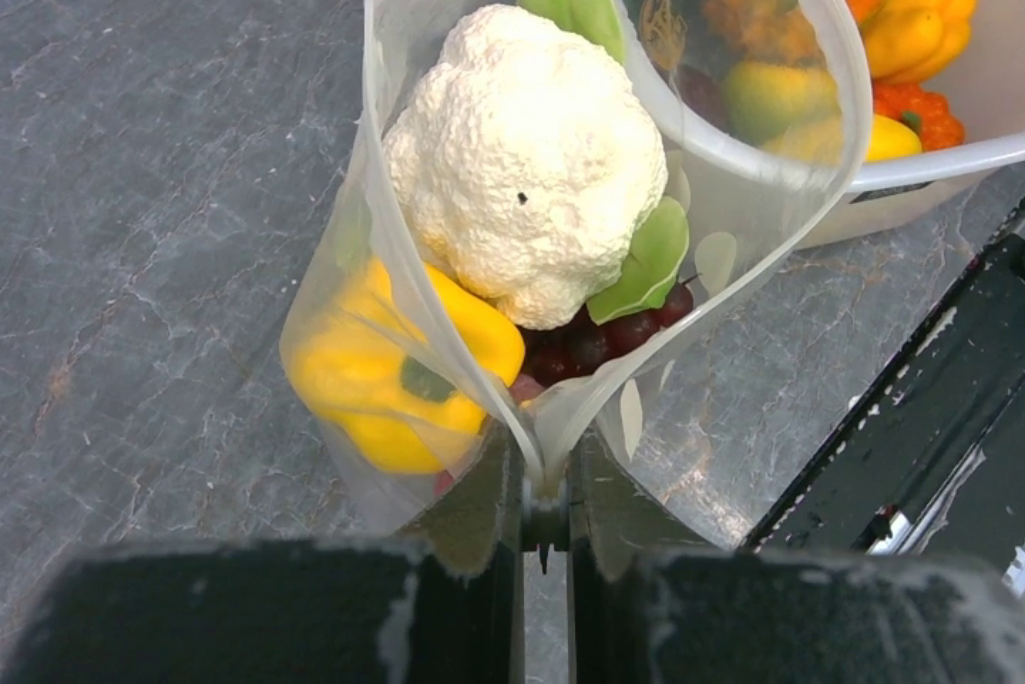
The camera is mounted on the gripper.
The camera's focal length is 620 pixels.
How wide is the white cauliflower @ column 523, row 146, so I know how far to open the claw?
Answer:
8.8 centimeters
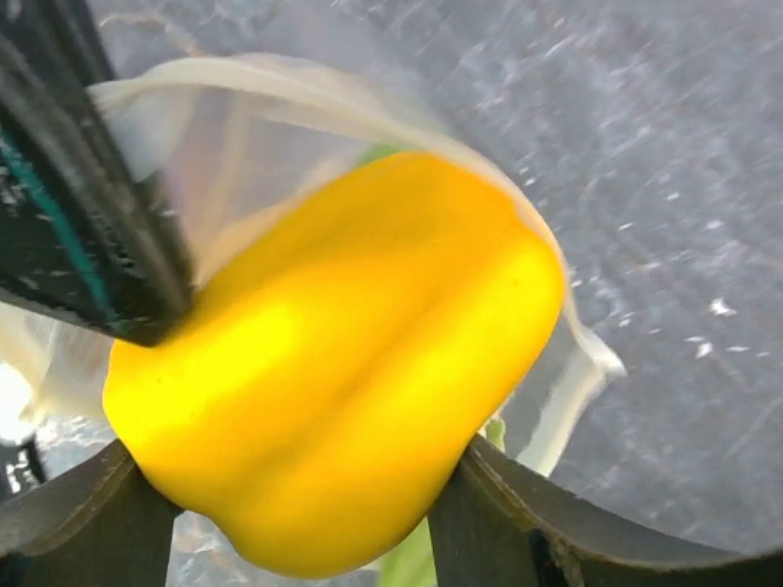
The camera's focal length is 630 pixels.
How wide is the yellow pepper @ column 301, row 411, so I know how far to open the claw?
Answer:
5.4 centimeters
